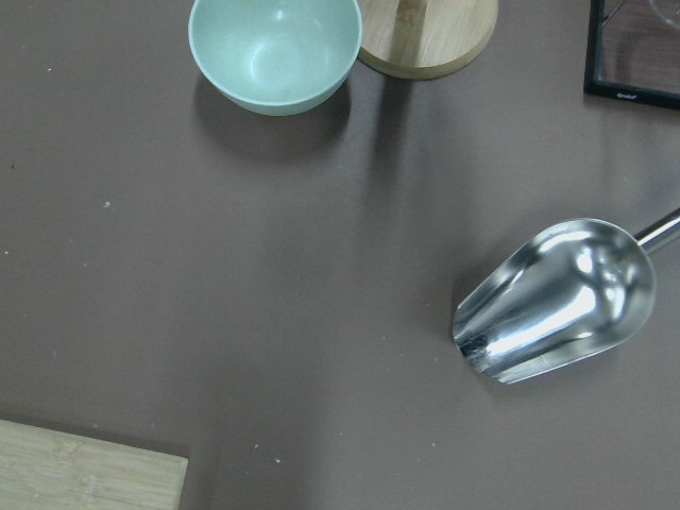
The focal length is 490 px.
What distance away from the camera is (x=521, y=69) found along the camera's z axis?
436 mm

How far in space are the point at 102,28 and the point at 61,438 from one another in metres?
0.349

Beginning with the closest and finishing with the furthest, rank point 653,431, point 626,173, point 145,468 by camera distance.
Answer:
1. point 145,468
2. point 653,431
3. point 626,173

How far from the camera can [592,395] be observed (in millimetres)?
381

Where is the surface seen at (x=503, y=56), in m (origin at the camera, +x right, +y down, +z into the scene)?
(0.144, -0.175, 0.438)

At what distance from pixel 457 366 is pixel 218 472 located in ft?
0.651

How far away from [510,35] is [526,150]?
11.1 centimetres

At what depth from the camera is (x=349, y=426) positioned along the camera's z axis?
14.76 inches

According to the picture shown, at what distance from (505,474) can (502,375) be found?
0.245ft

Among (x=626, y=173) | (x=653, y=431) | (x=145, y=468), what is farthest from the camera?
(x=626, y=173)

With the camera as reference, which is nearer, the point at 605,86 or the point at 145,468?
the point at 145,468

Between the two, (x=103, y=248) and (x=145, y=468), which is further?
(x=103, y=248)

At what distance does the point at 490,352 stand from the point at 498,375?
18 millimetres

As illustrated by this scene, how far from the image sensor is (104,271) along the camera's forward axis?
15.64 inches

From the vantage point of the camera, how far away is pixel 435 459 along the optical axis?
1.215 feet

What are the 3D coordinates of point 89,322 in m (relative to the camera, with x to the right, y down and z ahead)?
(-0.199, 0.055, 0.389)

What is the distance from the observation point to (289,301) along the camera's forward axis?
0.394 metres

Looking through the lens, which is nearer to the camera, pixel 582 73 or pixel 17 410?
pixel 17 410

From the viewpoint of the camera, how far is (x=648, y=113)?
0.427 m

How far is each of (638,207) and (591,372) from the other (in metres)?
0.144

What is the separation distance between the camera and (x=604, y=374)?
0.384 meters

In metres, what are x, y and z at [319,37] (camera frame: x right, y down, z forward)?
(-0.019, -0.186, 0.423)

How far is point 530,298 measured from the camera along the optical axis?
1.209ft
